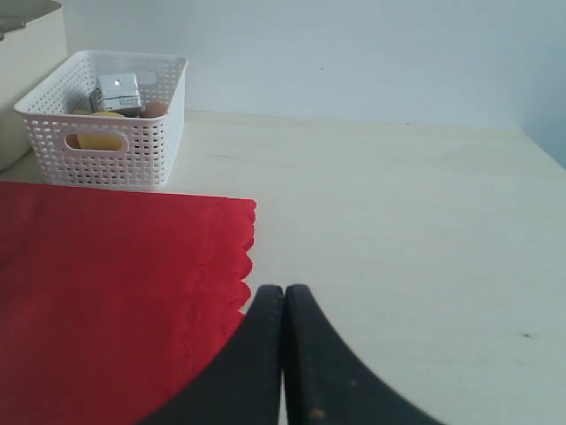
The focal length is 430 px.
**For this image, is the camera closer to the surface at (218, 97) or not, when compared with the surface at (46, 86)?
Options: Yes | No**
No

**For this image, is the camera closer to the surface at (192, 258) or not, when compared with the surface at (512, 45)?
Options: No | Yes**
Yes

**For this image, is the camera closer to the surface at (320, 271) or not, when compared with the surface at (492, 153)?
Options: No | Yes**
Yes

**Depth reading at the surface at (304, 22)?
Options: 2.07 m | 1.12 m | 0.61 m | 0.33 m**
0.61 m

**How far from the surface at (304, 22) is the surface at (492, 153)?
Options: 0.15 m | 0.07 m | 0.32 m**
0.32 m

